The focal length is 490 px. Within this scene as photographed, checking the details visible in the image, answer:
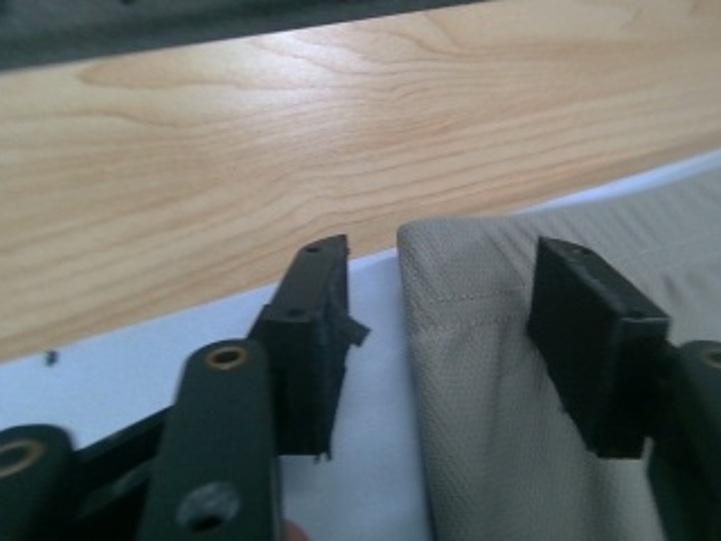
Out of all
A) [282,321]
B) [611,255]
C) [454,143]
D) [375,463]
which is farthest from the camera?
[454,143]

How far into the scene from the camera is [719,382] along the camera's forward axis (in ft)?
0.199

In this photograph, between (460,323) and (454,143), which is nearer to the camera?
(460,323)

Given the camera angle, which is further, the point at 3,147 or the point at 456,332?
the point at 3,147

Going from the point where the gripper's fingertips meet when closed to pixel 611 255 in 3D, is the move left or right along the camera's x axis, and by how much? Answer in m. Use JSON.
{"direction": "right", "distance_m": 0.048}

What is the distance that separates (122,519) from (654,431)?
0.075 metres

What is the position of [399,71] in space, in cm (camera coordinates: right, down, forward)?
(1.4, -7.1, 17.4)

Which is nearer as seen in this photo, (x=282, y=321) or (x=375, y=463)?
(x=282, y=321)

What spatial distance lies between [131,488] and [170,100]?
0.423 feet

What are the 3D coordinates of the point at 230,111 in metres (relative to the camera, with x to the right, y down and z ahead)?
(-0.041, -0.051, 0.159)

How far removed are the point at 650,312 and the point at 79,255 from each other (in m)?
0.134

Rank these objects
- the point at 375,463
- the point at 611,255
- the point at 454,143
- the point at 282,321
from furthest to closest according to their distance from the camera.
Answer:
1. the point at 454,143
2. the point at 611,255
3. the point at 375,463
4. the point at 282,321

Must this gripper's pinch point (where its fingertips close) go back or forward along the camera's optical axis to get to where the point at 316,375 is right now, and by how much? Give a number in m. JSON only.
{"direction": "back", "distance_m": 0.035}

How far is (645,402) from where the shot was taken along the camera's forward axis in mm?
73

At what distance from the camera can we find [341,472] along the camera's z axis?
3.97 inches

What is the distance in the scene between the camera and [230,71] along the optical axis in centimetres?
16.7

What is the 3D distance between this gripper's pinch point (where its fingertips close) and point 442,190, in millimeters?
51

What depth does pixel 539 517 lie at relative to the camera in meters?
0.085

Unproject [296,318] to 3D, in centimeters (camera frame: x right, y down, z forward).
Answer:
(-1.0, 0.7, 7.5)

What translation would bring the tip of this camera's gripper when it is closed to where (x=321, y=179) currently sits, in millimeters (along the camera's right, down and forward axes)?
(-29, -30, 40)

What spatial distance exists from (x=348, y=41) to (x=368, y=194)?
0.220 ft

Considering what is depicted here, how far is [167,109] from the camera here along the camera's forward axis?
15.8cm

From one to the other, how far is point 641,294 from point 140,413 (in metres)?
0.095

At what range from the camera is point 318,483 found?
100mm

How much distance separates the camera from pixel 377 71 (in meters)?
0.173

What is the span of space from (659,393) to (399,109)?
0.125 m

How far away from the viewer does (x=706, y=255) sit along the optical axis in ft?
0.410
